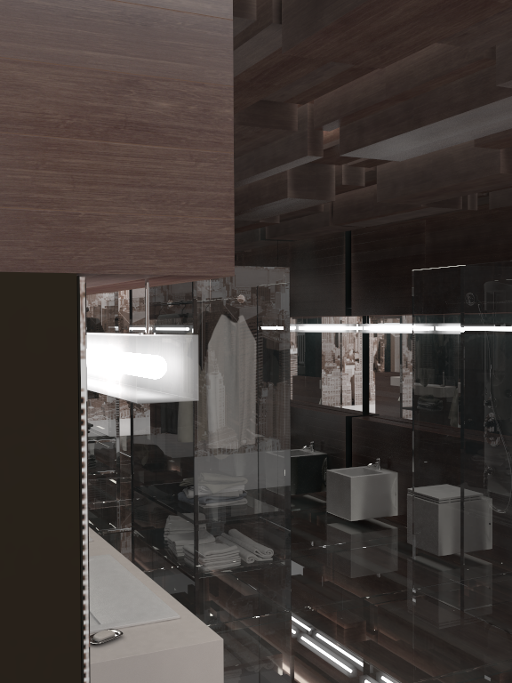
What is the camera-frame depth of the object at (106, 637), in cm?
215.3
